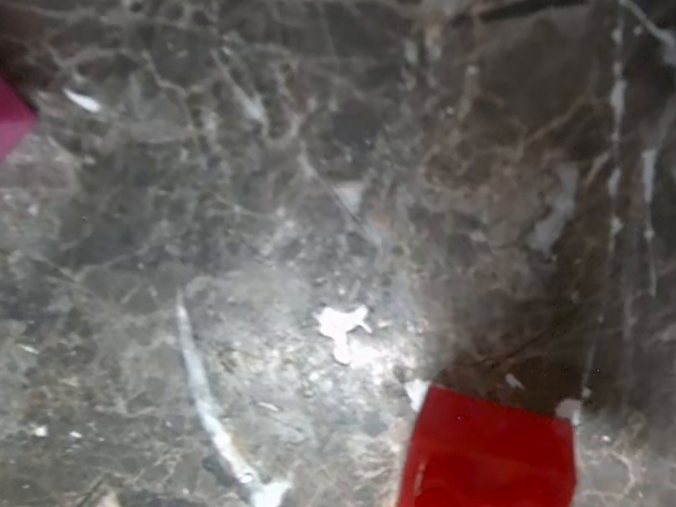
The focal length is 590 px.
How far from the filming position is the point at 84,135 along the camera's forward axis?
5.02 inches

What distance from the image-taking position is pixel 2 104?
124mm

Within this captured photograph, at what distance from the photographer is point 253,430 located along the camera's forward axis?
13.6cm

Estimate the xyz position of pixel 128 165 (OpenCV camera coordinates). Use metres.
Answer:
(-0.037, -0.014, 0.127)

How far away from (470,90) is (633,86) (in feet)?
0.091

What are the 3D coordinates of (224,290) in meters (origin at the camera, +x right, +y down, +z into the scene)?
(-0.021, 0.008, 0.128)

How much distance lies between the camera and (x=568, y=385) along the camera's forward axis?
0.110m

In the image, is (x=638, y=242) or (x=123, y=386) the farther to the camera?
(x=123, y=386)

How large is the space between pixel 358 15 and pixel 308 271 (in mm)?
44

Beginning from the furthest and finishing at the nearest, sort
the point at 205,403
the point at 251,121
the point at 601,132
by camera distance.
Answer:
1. the point at 205,403
2. the point at 251,121
3. the point at 601,132

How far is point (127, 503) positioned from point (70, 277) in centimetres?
5.4

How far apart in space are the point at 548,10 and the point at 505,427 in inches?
2.73

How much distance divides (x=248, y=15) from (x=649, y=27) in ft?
0.219

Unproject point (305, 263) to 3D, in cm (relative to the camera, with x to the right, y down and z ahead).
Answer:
(-0.5, 0.2, 12.1)

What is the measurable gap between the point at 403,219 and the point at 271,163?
1.01 inches

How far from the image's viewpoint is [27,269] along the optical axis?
0.461ft

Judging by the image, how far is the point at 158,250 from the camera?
130 millimetres

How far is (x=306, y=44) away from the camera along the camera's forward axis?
0.358ft

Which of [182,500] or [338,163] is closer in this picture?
[338,163]

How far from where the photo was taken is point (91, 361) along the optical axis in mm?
143

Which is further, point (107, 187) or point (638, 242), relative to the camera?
point (107, 187)

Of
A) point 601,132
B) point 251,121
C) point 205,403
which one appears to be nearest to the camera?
point 601,132

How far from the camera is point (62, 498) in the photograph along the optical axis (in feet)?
0.519
